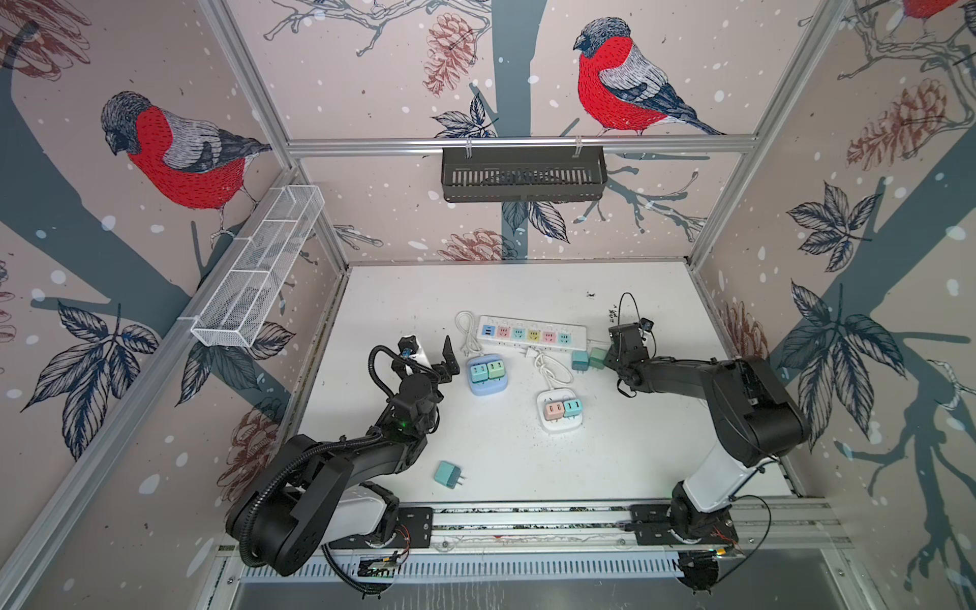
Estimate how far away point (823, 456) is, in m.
0.77
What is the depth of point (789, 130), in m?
0.88
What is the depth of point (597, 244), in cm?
122.7
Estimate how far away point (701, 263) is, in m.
1.25
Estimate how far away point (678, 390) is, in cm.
62.4
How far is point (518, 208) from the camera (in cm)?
113.2
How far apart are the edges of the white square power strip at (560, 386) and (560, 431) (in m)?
0.11
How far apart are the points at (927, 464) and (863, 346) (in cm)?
19.3
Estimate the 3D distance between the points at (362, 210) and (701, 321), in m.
1.06
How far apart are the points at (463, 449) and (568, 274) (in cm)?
63.6
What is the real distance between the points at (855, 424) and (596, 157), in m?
0.77
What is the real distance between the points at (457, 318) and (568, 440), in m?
0.45
